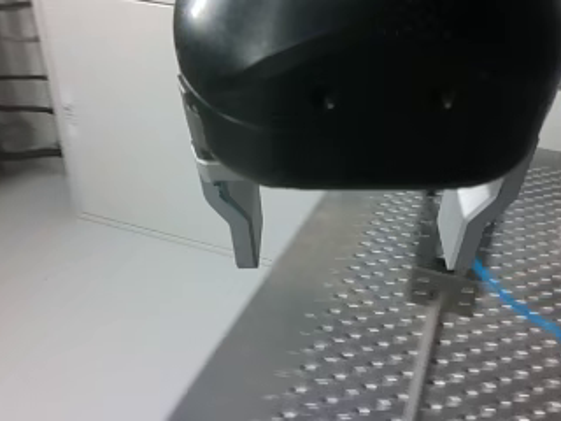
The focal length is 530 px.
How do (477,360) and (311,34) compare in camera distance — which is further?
(477,360)

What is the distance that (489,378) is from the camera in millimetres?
337

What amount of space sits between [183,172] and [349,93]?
4.759ft

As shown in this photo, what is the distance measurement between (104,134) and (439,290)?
4.715 feet

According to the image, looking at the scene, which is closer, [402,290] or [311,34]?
[311,34]

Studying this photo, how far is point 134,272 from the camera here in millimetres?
1514

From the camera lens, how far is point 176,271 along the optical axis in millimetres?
1525

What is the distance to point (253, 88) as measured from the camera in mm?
80

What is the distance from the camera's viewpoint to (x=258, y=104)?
3.22 inches

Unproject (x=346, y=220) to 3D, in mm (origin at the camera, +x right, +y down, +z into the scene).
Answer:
(63, 9, 505)

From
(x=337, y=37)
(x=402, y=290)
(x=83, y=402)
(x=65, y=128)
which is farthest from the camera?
(x=65, y=128)

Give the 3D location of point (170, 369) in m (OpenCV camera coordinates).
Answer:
(-0.248, 0.361, 1.222)

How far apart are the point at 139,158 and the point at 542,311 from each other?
4.257 ft

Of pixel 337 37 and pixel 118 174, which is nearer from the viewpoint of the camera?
pixel 337 37

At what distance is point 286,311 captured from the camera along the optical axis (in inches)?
15.30

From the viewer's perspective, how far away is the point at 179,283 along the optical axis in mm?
1479

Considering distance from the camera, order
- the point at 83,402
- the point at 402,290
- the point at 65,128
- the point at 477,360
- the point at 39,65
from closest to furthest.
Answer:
the point at 477,360, the point at 402,290, the point at 83,402, the point at 65,128, the point at 39,65

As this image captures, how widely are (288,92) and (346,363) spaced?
0.29 metres

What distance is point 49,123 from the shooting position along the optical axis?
1.88 m

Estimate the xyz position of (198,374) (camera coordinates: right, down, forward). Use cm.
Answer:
(-5.1, 10.2, 33.4)

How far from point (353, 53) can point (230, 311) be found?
1.35 metres

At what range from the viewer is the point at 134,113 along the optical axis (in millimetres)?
1457

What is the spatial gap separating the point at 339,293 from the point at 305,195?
988 millimetres
